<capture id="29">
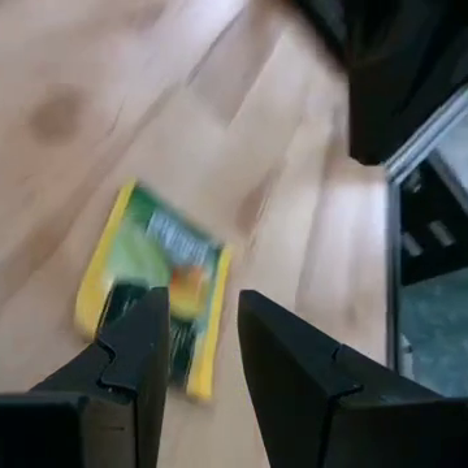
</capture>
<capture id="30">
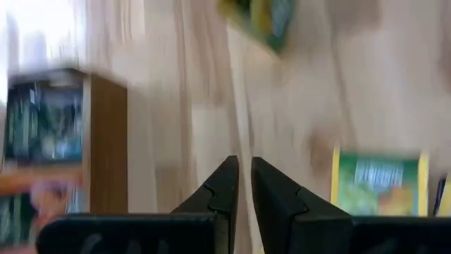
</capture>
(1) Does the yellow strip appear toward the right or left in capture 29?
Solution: left
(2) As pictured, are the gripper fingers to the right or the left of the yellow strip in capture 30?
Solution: left
